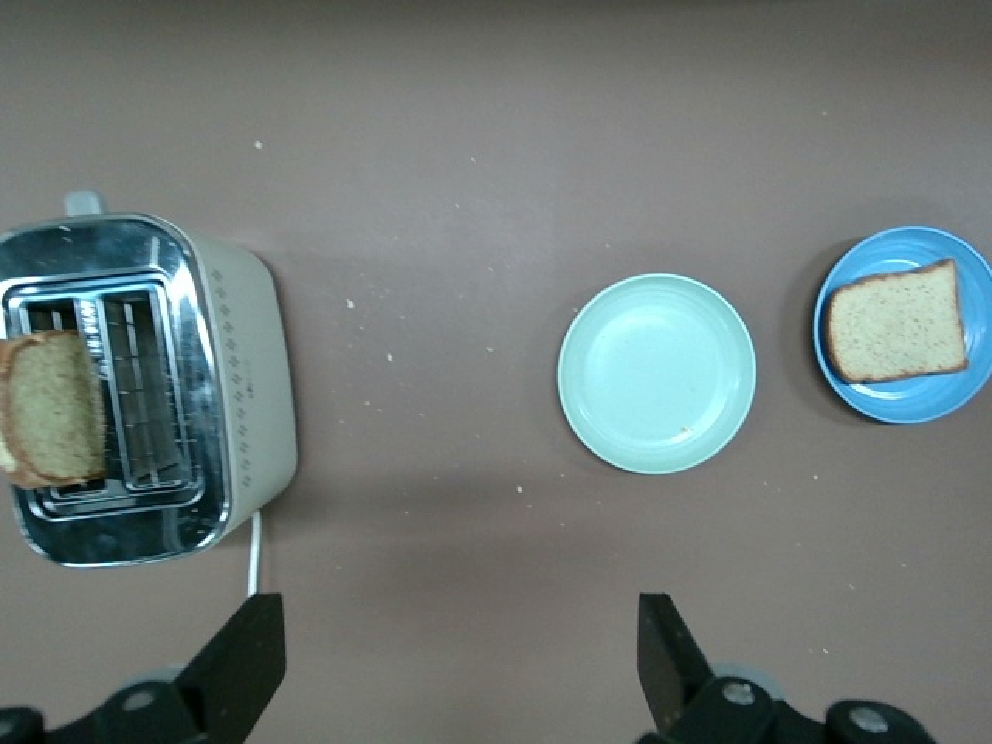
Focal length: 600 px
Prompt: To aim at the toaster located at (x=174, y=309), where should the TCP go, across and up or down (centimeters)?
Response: left by 21.7 cm, up by 8.8 cm

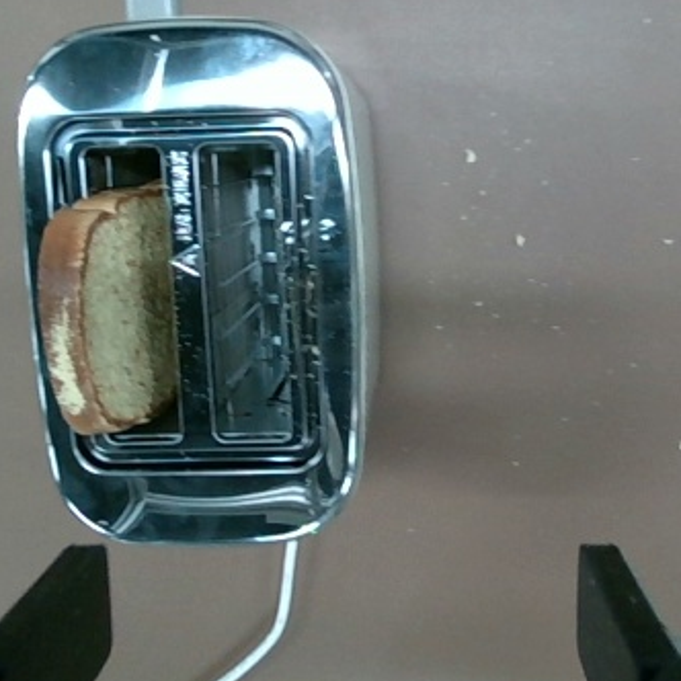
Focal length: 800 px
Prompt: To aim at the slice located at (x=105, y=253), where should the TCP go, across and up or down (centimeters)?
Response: left by 11.4 cm, up by 5.0 cm

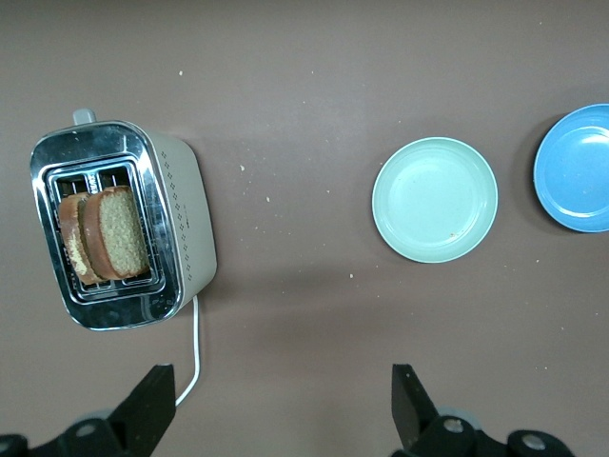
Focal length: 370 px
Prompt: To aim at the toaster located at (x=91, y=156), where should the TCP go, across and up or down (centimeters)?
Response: left by 24.0 cm, up by 12.7 cm

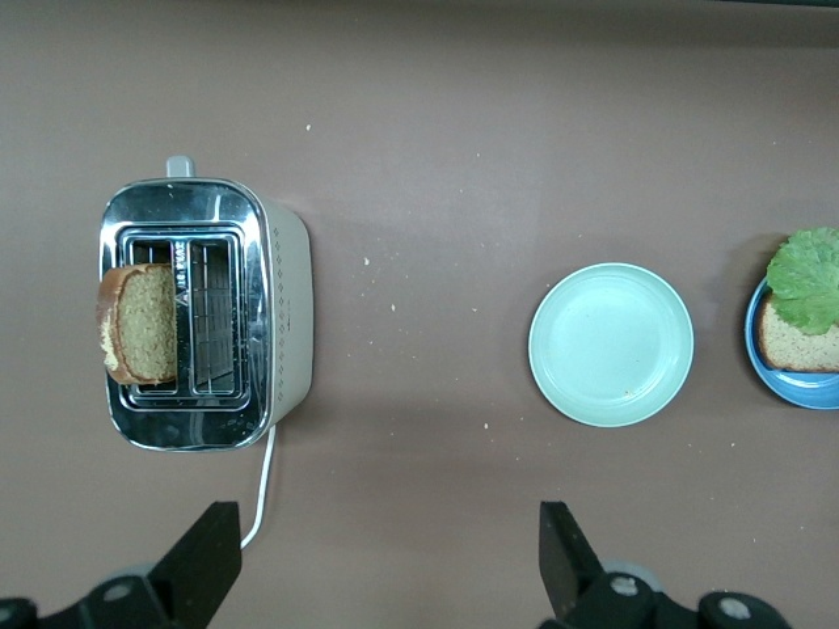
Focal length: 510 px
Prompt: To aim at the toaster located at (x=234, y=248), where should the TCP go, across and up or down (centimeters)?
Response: left by 15.7 cm, up by 10.0 cm

